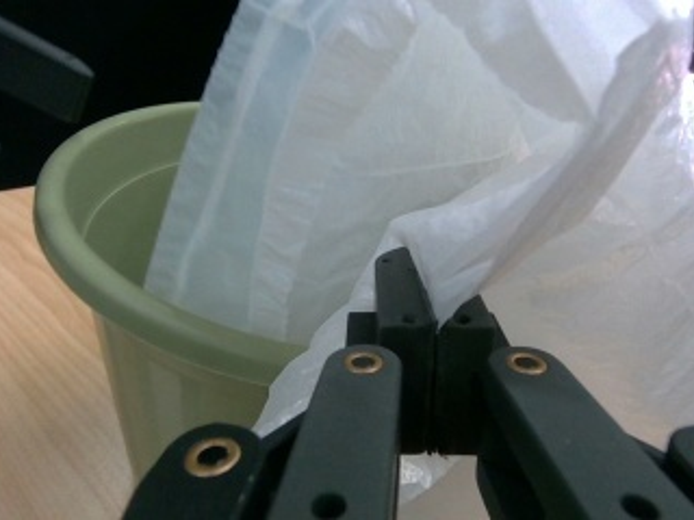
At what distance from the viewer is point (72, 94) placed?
0.635ft

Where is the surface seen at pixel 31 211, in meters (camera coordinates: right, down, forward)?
(-0.311, -0.048, 0.482)

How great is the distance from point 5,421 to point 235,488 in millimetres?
328

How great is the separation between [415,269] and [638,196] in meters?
0.06

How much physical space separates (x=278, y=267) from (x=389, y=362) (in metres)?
0.07

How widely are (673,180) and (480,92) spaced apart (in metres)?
0.05

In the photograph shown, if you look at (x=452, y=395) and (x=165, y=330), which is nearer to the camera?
(x=452, y=395)

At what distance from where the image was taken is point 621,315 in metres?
0.11

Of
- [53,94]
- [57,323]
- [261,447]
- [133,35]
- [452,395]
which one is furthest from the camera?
[133,35]

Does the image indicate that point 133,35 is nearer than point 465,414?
No

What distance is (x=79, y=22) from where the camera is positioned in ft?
3.42

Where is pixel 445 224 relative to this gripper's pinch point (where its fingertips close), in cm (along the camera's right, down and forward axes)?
(0.4, -1.4, -1.9)

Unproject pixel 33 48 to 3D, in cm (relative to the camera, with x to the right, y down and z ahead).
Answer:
(-11.8, -8.0, 18.4)

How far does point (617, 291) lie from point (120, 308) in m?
0.13

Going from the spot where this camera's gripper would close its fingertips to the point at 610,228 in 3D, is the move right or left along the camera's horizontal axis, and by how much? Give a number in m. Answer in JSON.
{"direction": "right", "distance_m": 0.046}

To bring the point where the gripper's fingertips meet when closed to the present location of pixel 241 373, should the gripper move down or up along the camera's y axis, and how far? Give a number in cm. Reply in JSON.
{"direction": "down", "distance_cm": 2.2}

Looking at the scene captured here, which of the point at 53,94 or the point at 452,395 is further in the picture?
the point at 53,94

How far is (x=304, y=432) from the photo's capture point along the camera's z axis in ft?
0.18

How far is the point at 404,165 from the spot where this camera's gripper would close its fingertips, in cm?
2.9

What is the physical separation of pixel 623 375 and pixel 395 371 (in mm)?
85

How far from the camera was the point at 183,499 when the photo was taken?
1.93 inches

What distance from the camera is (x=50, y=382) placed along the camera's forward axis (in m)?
0.33

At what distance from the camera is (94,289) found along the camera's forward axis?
13.5 cm

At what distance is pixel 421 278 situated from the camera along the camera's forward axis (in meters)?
0.09

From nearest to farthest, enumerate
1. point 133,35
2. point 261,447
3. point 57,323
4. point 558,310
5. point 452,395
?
point 261,447
point 452,395
point 558,310
point 57,323
point 133,35

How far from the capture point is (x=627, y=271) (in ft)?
0.36

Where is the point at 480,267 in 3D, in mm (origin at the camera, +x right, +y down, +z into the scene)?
(25, 1, 87)
